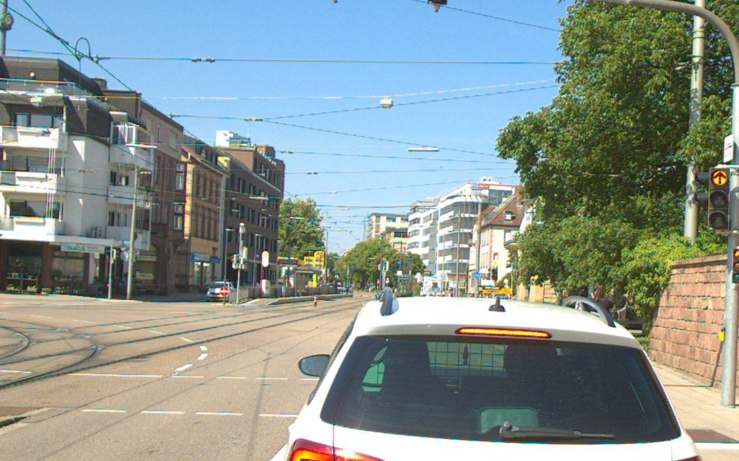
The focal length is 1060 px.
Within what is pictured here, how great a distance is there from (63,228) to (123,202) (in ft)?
20.3

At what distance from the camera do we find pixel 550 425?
3.55 m

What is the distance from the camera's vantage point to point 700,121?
2305cm

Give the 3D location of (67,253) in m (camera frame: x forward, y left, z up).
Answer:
(73.67, 20.30, -1.51)

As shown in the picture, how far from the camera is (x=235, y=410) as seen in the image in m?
12.4

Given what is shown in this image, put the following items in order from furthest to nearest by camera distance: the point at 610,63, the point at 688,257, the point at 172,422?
1. the point at 610,63
2. the point at 688,257
3. the point at 172,422

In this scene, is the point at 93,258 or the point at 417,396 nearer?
the point at 417,396

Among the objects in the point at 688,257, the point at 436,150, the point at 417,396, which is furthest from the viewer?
the point at 436,150

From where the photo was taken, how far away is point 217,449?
947 cm

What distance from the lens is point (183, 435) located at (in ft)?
34.0

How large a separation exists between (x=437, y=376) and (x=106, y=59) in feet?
59.0

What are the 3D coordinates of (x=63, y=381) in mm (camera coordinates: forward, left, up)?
(15867, 4471, -2120)

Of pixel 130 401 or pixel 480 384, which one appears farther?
pixel 130 401

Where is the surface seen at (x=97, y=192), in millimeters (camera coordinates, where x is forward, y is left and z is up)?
(74868, 18586, 2475)

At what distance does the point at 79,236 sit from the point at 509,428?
233 feet

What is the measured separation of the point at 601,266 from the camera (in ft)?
127

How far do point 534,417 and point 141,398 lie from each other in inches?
427

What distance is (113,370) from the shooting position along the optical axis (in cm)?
1796

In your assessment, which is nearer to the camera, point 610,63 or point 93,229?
point 610,63

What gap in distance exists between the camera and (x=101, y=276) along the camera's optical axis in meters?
76.9

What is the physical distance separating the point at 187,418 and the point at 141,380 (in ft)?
15.4

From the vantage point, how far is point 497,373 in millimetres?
3582

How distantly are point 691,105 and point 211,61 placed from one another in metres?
10.8
